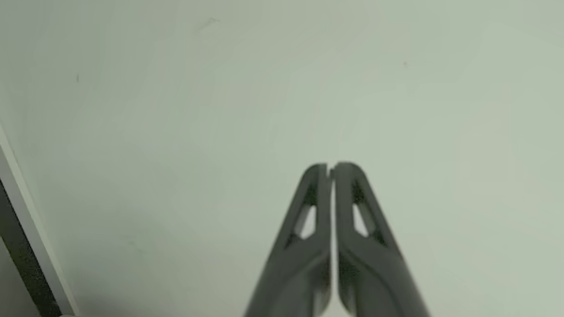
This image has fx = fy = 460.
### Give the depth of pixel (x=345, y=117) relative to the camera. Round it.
61 centimeters

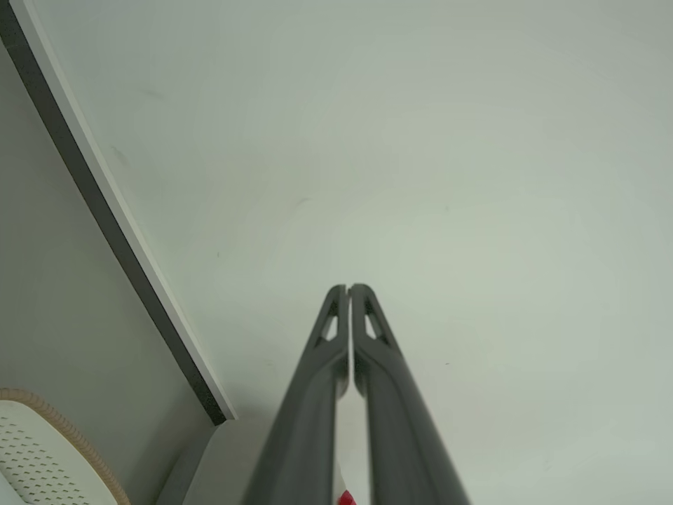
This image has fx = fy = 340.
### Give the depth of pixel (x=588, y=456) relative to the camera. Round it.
83 centimeters

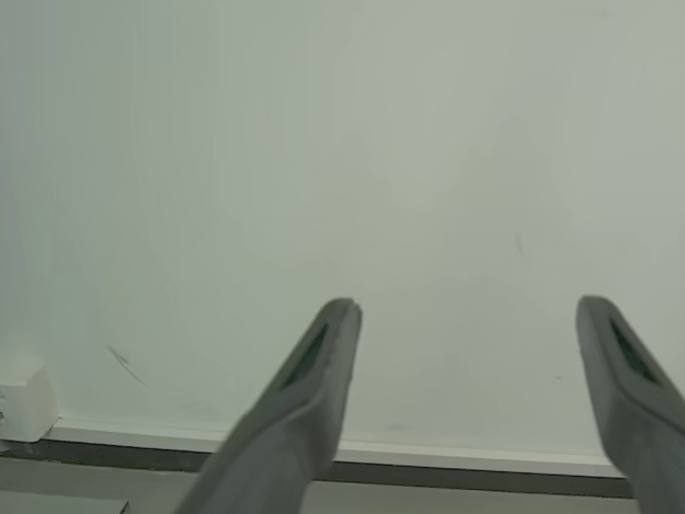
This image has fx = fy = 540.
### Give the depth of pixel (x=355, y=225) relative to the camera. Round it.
60 centimeters

